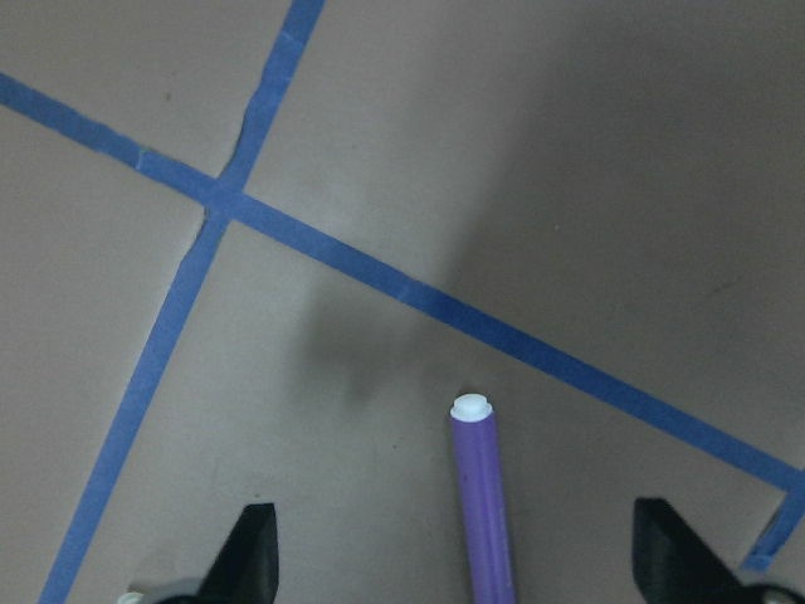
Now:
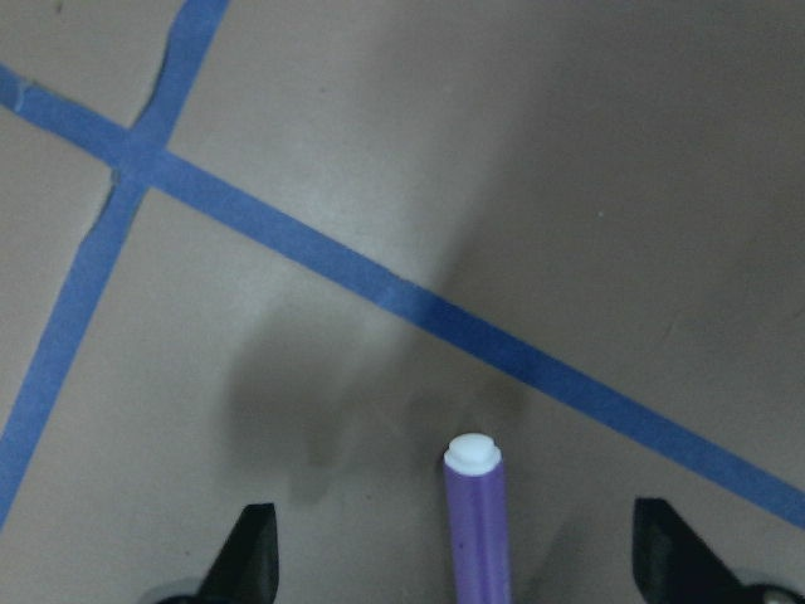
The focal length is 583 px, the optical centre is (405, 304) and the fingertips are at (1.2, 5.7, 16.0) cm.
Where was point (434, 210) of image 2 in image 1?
[437, 229]
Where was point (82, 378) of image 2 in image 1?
[180, 361]
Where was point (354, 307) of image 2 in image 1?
[379, 301]
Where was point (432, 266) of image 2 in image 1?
[436, 269]
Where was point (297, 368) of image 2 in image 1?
[337, 348]
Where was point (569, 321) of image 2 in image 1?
[542, 305]
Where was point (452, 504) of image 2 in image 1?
[458, 446]
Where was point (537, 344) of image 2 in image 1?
[517, 325]
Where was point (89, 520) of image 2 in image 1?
[183, 471]
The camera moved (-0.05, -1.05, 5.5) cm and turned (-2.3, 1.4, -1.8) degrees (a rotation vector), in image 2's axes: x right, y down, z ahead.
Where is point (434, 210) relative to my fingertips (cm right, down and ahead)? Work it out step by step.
Match in image 1: (437, 229)
Lens distortion: small
Without the rotation = (437, 229) rotated by (2.3, -1.4, 1.8) degrees = (426, 206)
Parallax in x = 426 - 434 = -8 px, too small to triangulate
Depth by eye ≈ 14.8 cm
Right of the camera = (x - centre x) × depth / focal length = (434 - 405) × 14.8 / 583 = 0.7 cm
Down from the camera = (y - centre y) × depth / focal length = (210 - 304) × 14.8 / 583 = -2.4 cm
Offset = (right, down, depth) - fingertips = (0.7, -2.4, 14.8) - (1.2, 5.7, 16.0) = (-0.5, -8.1, -1.2) cm
Is that point where the fingertips would close? no
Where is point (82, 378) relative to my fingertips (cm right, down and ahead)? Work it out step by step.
Match in image 1: (180, 361)
Lens distortion: small
Without the rotation = (180, 361) rotated by (2.3, -1.4, 1.8) degrees = (163, 331)
Parallax in x = 163 - 82 = 81 px
Pixels from centre = 163 - 405 = -242 px
Depth = (focal length × move right - pixels from centre × move ahead) / parallax = (583 × (-0.05) - (-242) × 5.5) / 81 = (-29.15 - (-1331)) / 81 = 1301.85 / 81 = 16.1 cm
Right of the camera = (x - centre x) × depth / focal length = (82 - 405) × 16.1 / 583 = -8.9 cm
Down from the camera = (y - centre y) × depth / focal length = (378 - 304) × 16.1 / 583 = 2.0 cm
Offset = (right, down, depth) - fingertips = (-8.9, 2.0, 16.1) - (1.2, 5.7, 16.0) = (-10.1, -3.7, 0.1) cm
Is that point where the fingertips would close? no
